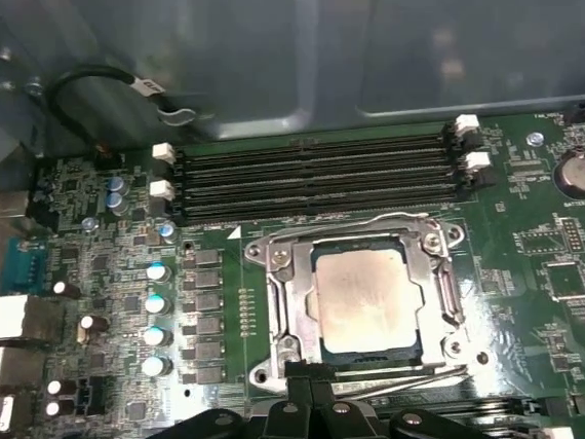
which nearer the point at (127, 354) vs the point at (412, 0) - The point at (412, 0).
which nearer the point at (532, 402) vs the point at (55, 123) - The point at (532, 402).
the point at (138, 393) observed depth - 174 millimeters.
